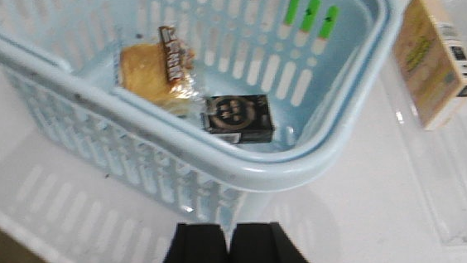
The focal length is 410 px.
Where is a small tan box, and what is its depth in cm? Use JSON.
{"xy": [440, 75], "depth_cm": 45.5}
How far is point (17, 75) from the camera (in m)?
0.271
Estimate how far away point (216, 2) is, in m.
0.418
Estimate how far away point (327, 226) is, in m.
0.414
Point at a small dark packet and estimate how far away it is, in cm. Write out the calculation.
Position in the image: (238, 119)
Edge pixels: (203, 120), (270, 118)
Span in the image = √((270 - 203)² + (120 - 118)²) = 67 px
Actual span ≈ 7.3 cm
Distance = focal length · actual span / span in the image = 410 · 7.3 / 67 = 44.7 cm
